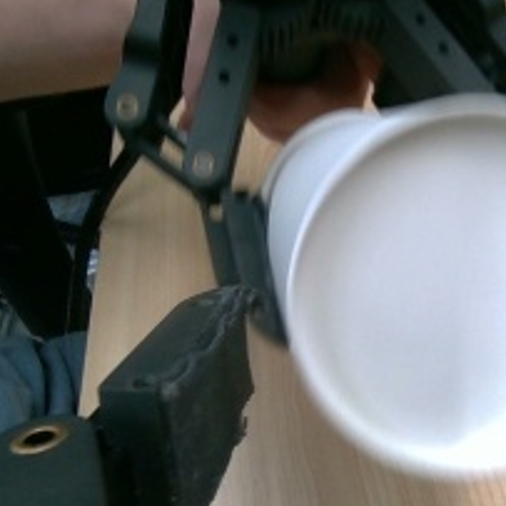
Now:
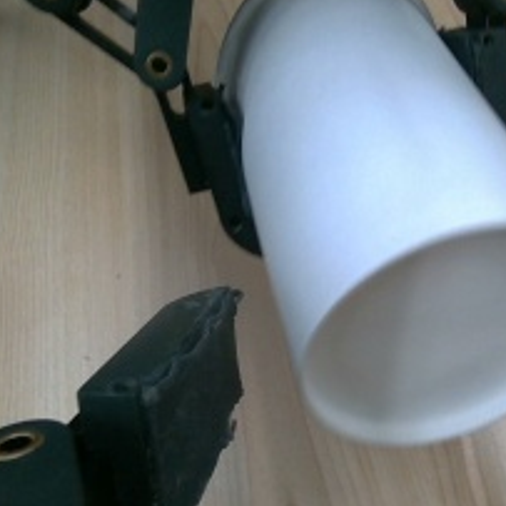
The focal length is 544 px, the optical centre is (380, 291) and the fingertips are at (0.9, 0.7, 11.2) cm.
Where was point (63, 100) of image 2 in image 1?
[174, 271]
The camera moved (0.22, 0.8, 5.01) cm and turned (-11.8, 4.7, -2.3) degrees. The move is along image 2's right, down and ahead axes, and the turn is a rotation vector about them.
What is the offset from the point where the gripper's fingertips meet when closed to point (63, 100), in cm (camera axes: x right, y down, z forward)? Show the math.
Same point in image 1: (174, 271)
Lens distortion: small
Without the rotation = (174, 271) rotated by (11.8, -4.7, 2.3) degrees = (117, 144)
Shift in x = 117 − 63 = 54 px
Pixels from centre = 117 − 380 = -263 px
Depth = (focal length × move right − pixels from centre × move ahead) ÷ shift = (544 × 0.22 − (-263) × 5.01) ÷ 54 = (119.68 − (-1317.63)) ÷ 54 = 1437.31 ÷ 54 = 26.6 cm
Right of the camera = (x − centre x) × depth ÷ focal length = (63 − 380) × 26.6 ÷ 544 = -15.5 cm
Down from the camera = (y − centre y) × depth ÷ focal length = (100 − 291) × 26.6 ÷ 544 = -9.3 cm
Offset = (right, down, depth) − fingertips = (-15.5, -9.3, 26.6) − (0.9, 0.7, 11.2) = (-16.4, -10.0, 15.4) cm
Would the fingertips close on that exact spot? no
